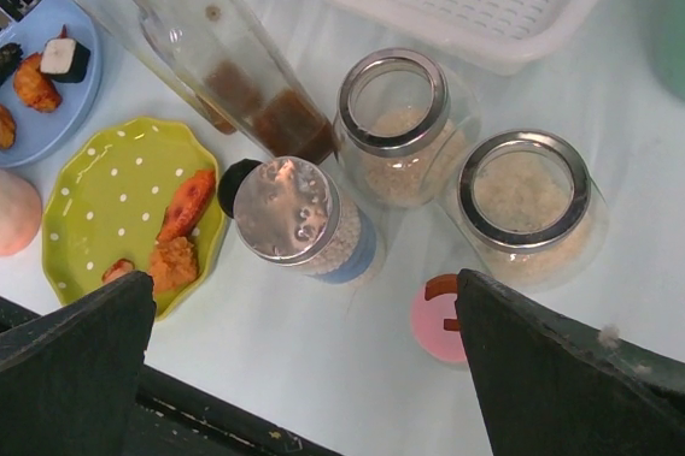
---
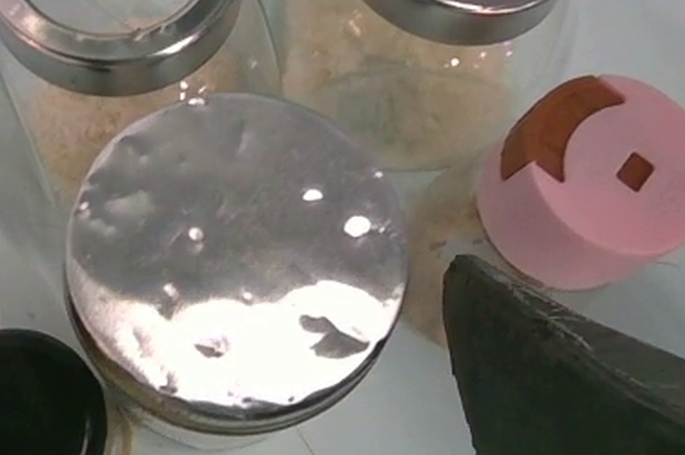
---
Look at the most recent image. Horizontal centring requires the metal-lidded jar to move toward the right.
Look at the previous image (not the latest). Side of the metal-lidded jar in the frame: right.
